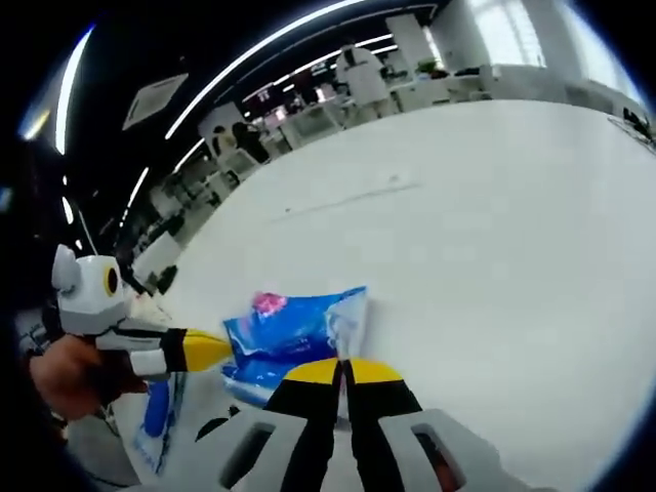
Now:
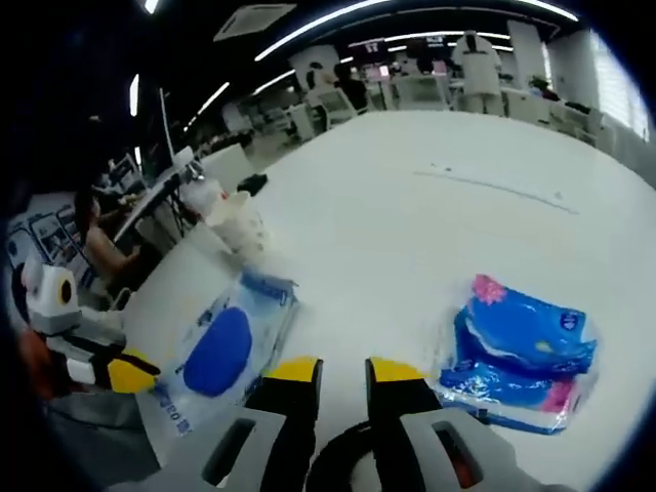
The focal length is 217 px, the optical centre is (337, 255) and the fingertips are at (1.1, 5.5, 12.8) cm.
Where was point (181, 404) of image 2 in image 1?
[145, 446]
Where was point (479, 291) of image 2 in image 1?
[259, 307]
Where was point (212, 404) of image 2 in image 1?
[158, 441]
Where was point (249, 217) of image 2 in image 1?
[150, 310]
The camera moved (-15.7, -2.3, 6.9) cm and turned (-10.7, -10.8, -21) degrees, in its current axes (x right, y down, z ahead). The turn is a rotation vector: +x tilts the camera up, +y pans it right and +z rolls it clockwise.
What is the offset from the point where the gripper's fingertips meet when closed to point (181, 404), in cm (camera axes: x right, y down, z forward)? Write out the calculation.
Match in image 1: (145, 446)
Lens distortion: too large to triangulate
Depth by eye ≈ 14.1 cm
Right of the camera ≈ -16.2 cm
Down from the camera ≈ 15.5 cm
Offset = (right, down, depth) − fingertips = (-16.2, 15.5, 14.1) − (1.1, 5.5, 12.8) = (-17.3, 10.0, 1.3) cm
If I closed now, would that point be between the fingertips? no
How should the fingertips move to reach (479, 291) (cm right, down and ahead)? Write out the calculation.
Match in image 1: (259, 307)
Lens distortion: too large to triangulate
Depth by eye ≈ 15.1 cm
Right of the camera ≈ 11.8 cm
Down from the camera ≈ 3.0 cm
Offset = (right, down, depth) − fingertips = (11.8, 3.0, 15.1) − (1.1, 5.5, 12.8) = (10.7, -2.5, 2.3) cm
If I closed now, would that point be between the fingertips? no
